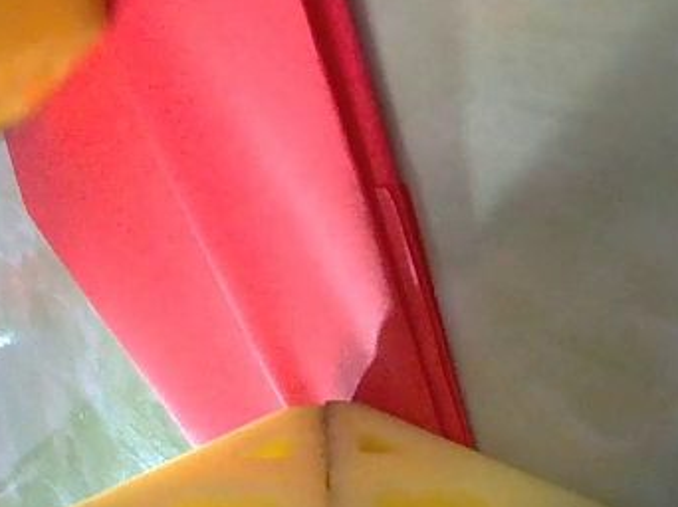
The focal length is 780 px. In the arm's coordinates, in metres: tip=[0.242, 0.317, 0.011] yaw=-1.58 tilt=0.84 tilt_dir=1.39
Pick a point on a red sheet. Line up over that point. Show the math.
Red sheet: at (209, 177)
Going straight down, the gripper lands at: (343, 431)
Gap right in the picture: about -0.019 m
Gap up in the picture: about 0.030 m
Picture right, in the arm's axes = (cos(yaw), sin(yaw)) = (cos(-1.58), sin(-1.58)) = (-0.009, -1.000)
Picture up, in the arm's axes = (-sin(yaw), cos(yaw)) = (1.000, -0.009)
Move = gap right * picture right + gap up * picture up = -0.019 * (-0.009, -1.000) + 0.030 * (1.000, -0.009) = (0.030, 0.019) m
New position = tip + move = (0.242, 0.317) + (0.030, 0.019) = (0.272, 0.336) m
Length of the move = sqrt(0.030^2 + 0.019^2) = 0.036 m
Lined up already (within 0.02 m)? 0.036 >= 0.02, so no
